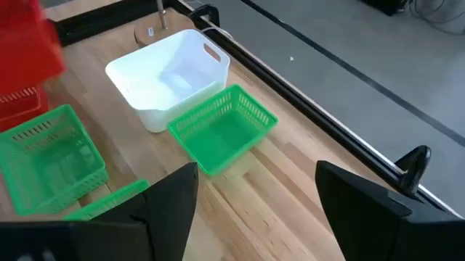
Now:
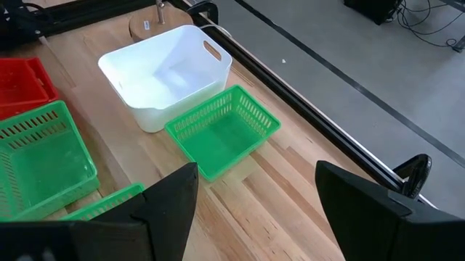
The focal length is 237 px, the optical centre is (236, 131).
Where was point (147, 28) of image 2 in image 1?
[151, 34]
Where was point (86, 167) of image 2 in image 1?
[94, 164]
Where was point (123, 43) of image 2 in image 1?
[128, 50]
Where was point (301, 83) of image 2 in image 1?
[310, 80]
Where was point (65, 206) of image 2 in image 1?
[78, 199]
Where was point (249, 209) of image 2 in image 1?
[249, 202]
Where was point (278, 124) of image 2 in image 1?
[275, 120]
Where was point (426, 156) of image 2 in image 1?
[425, 147]
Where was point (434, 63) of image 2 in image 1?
[450, 52]
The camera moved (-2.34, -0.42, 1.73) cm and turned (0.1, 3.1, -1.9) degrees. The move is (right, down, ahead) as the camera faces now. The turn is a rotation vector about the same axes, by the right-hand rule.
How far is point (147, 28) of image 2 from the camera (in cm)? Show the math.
Same point in image 1: (151, 34)
Lens distortion: small
Corrected for the turn = (151, 34) rotated by (-0.1, -3.1, 1.9) degrees = (140, 29)
Disparity in x = 140 - 147 = -7 px, too small to triangulate
Depth by eye ~ 52.3 cm
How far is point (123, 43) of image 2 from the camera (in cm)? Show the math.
Same point in image 1: (128, 50)
Lens distortion: small
Corrected for the turn = (128, 50) rotated by (-0.1, -3.1, 1.9) degrees = (115, 44)
Disparity in x = 115 - 123 = -8 px, too small to triangulate
Depth by eye ~ 53.0 cm
